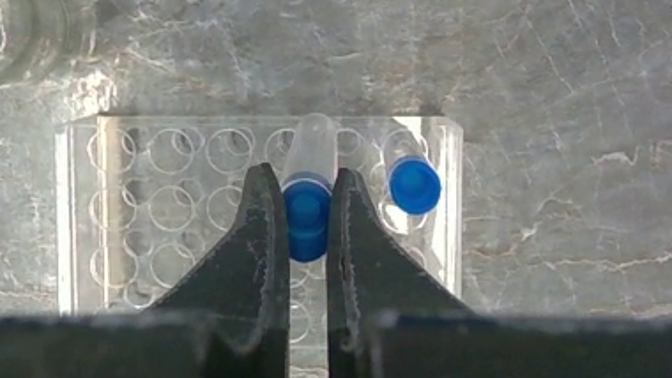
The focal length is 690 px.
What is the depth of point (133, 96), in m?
0.256
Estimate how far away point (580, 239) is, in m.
0.258
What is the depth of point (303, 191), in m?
0.127
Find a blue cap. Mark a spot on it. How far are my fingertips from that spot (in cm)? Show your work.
Where the fingertips would meet: at (314, 186), depth ≈ 14.9 cm
Blue cap: at (416, 184), depth ≈ 17.3 cm
Ahead = object depth - fingertip depth = 17.3 - 14.9 = 2.4 cm
Right of the fingertips ≈ 2.5 cm
Down from the fingertips ≈ 0.3 cm
Straight-line distance = √(ahead² + right² + down²) = √(2.4² + 2.5² + 0.3²) = 3.5 cm
